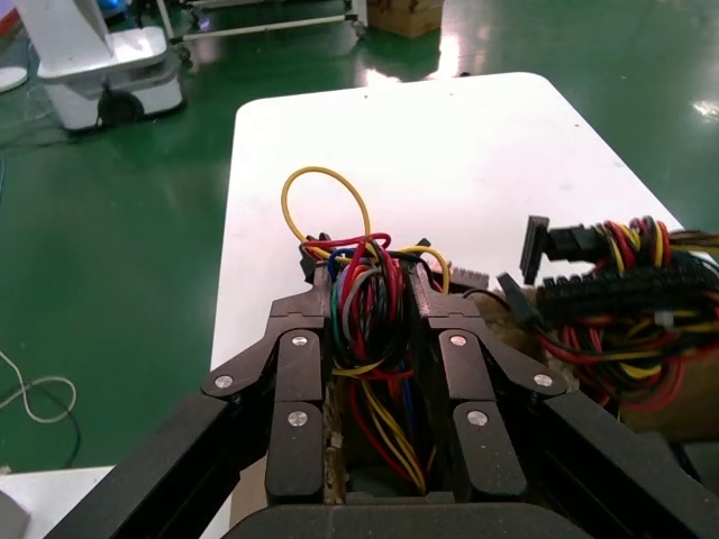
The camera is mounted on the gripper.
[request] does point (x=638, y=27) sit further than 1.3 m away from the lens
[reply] Yes
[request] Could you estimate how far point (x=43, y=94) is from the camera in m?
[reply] 2.34 m
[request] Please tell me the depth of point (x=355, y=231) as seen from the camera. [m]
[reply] 0.65 m
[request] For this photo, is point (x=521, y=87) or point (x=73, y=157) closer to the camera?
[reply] Point (x=521, y=87)
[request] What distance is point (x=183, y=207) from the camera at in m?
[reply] 1.67 m
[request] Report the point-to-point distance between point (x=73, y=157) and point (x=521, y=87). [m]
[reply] 1.78 m
